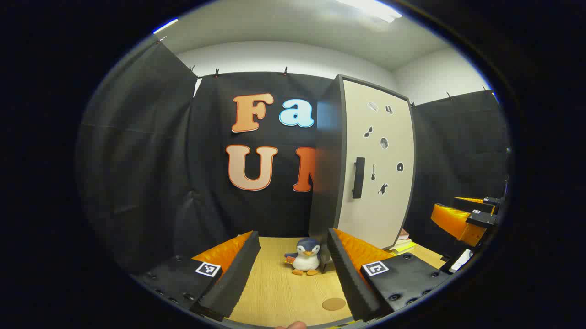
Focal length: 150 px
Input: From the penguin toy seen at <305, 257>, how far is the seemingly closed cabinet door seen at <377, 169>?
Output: 49.2 cm
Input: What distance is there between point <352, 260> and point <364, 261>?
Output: 0.9 cm
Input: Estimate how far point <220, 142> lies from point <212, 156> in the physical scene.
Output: 12.4 cm
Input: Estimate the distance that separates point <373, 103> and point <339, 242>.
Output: 53.7 cm
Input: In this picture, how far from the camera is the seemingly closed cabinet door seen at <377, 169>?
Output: 44.6 cm
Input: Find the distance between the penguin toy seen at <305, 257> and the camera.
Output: 51.1 cm
